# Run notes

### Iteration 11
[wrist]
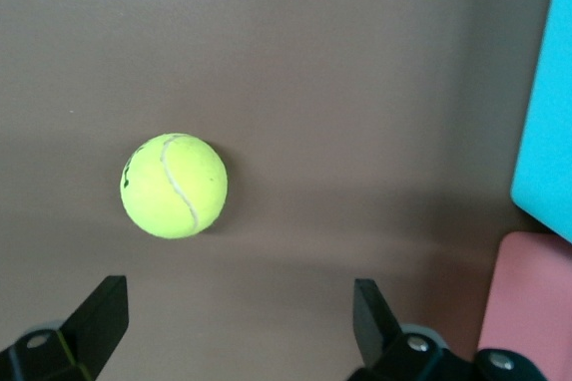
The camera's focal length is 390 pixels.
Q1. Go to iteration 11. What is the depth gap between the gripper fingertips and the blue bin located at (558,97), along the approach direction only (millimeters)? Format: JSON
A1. {"estimate_mm": 81}


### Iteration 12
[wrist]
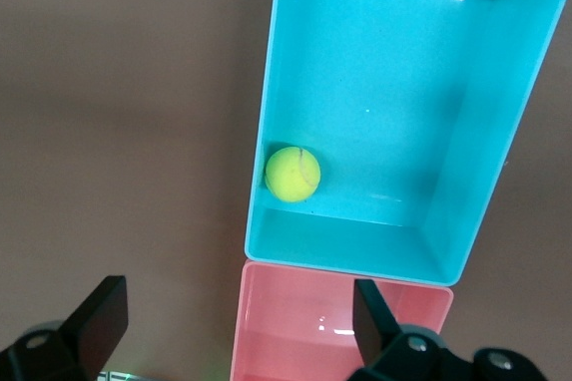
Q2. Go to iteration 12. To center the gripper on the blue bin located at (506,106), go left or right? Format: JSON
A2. {"estimate": "right"}

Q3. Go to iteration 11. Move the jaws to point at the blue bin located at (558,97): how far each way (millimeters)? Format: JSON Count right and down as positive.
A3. {"right_mm": 190, "down_mm": -82}

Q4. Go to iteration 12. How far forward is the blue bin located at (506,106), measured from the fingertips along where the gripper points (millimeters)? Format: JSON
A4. {"estimate_mm": 211}

